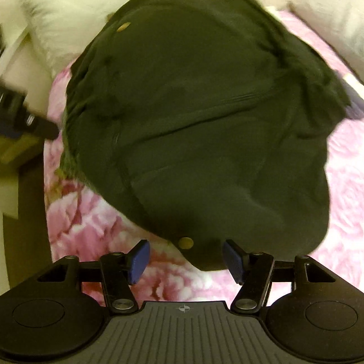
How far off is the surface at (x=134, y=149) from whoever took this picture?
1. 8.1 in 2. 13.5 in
1.
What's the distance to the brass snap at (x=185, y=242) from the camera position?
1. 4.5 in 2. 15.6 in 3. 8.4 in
3.
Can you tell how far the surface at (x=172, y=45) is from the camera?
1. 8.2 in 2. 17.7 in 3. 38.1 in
1.
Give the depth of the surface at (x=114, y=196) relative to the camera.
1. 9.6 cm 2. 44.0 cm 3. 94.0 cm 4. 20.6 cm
4.
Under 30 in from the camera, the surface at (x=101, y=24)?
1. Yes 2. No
1.
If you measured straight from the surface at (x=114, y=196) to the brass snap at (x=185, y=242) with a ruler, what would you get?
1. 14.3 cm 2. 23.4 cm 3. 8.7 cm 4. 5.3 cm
3.
